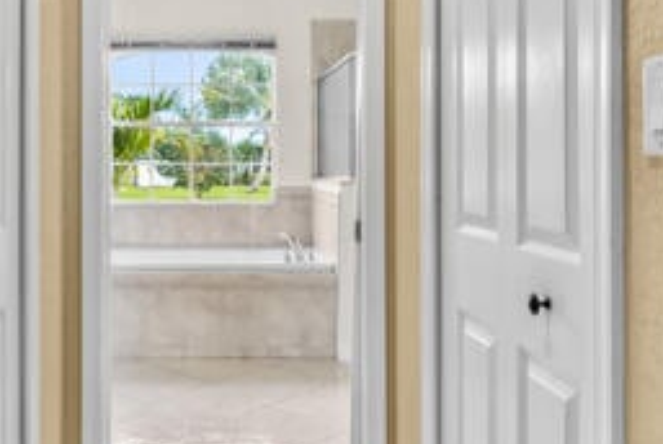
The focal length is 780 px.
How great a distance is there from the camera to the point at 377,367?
215cm

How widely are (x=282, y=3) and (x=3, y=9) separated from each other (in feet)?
11.9

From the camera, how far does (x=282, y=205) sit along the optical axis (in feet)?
16.5

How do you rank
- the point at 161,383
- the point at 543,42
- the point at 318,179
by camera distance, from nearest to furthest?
the point at 543,42, the point at 161,383, the point at 318,179

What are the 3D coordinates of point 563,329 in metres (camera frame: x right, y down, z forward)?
(0.33, 0.15, 1.22)

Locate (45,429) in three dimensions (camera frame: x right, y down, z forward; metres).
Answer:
(-0.70, 0.51, 1.87)

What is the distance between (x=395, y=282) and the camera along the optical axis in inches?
83.4

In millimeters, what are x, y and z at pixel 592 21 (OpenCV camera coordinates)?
(342, -270, 1084)

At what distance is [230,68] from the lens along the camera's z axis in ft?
16.5

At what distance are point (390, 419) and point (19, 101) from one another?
1271mm

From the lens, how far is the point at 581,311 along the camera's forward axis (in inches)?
45.4

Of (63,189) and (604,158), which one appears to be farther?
(63,189)

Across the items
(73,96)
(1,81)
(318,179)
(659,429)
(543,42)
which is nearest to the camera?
(659,429)

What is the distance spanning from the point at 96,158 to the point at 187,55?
10.3 feet

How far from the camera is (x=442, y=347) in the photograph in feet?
5.89

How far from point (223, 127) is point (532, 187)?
3.91 m

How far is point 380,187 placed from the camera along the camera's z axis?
6.92 feet

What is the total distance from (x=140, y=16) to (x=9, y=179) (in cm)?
355

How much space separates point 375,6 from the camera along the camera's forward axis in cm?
209

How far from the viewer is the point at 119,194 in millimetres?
4978

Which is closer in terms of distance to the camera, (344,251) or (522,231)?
(522,231)

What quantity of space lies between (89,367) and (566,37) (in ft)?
4.80

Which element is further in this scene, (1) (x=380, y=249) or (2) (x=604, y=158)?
(1) (x=380, y=249)
